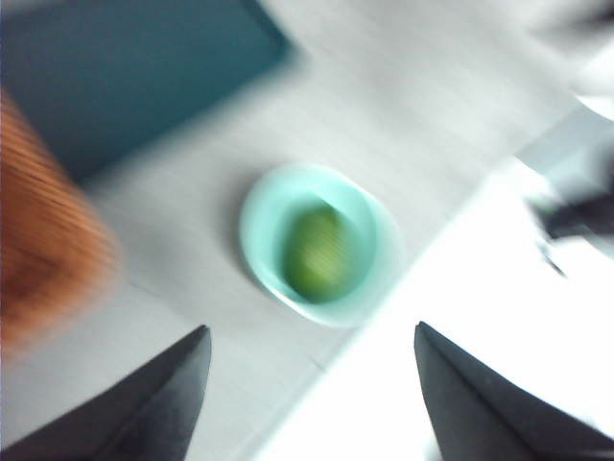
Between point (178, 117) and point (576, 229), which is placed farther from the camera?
point (576, 229)

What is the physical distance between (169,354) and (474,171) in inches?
18.49

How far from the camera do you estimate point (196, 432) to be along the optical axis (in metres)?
0.317

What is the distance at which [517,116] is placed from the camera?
1.850 ft

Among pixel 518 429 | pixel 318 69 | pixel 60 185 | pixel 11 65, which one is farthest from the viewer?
pixel 318 69

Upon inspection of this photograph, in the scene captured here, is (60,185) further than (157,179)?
No

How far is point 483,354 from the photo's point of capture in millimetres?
442

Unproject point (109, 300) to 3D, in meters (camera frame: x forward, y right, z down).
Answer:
(0.315, -0.147, 0.050)

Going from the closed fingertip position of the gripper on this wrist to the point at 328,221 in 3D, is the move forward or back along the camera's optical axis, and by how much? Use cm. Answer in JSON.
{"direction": "forward", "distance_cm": 23.2}

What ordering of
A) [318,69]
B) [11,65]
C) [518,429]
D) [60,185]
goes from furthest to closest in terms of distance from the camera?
[318,69] > [11,65] > [60,185] > [518,429]

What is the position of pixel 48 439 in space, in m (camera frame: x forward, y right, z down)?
(0.071, -0.043, 0.034)

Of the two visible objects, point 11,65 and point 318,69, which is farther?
point 318,69

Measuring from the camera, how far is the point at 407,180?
462mm

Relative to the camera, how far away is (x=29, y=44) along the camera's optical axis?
0.340m

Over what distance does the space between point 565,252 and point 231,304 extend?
1.345ft

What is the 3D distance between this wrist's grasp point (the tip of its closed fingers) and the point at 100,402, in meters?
0.058

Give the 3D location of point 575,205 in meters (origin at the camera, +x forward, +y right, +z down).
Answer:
(0.481, 0.287, -0.029)

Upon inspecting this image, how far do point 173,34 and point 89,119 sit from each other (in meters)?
0.114

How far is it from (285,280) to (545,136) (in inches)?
16.78

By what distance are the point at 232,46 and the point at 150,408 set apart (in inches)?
15.53

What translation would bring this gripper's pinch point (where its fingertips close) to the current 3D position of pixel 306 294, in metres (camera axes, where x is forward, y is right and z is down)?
(0.225, -0.007, 0.021)

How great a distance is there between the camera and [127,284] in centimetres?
32.3

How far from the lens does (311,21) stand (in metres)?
0.464

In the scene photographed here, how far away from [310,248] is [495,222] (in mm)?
259

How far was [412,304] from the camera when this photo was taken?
42.3 centimetres

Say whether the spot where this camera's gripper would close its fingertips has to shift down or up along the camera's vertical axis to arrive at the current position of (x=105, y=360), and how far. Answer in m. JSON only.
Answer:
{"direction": "down", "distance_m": 0.060}

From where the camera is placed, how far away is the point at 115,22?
37.4 centimetres
